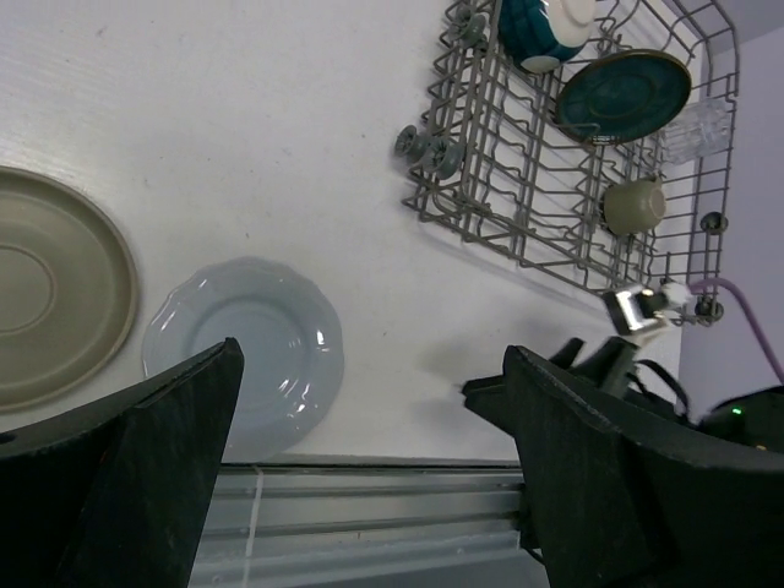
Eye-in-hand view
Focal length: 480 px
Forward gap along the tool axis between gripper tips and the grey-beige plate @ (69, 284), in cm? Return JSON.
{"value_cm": 11.4}
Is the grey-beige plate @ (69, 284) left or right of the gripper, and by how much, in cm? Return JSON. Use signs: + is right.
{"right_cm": -19.9}
